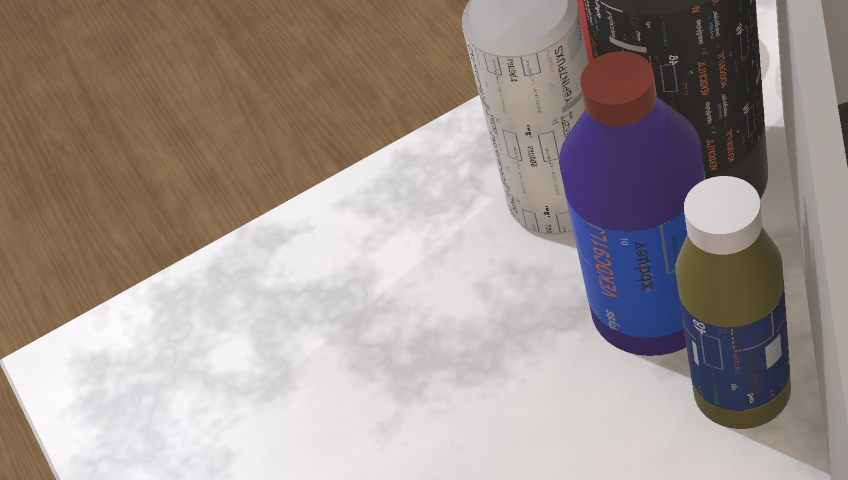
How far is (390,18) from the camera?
2139 millimetres

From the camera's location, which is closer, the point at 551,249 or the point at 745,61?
the point at 745,61

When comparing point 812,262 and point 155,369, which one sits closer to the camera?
point 812,262

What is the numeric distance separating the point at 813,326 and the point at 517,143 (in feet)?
0.524

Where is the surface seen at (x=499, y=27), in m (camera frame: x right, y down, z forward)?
(0.034, -0.095, 0.770)

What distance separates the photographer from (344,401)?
825 millimetres

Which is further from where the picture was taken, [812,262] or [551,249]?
[551,249]

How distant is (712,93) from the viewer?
0.773 metres

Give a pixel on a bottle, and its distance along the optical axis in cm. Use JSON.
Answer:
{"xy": [630, 202], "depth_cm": 72.3}

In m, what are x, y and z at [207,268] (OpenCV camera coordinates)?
(-0.112, 0.015, 0.896)

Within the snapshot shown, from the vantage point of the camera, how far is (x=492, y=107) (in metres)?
0.800

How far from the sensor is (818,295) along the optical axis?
0.687 m

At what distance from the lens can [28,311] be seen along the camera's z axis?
195.5 cm

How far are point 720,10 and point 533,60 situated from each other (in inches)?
3.34

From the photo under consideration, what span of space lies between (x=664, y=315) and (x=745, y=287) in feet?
0.289

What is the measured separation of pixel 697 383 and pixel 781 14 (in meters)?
0.169

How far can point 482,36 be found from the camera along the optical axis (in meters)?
0.769

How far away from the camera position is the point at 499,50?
2.509 ft
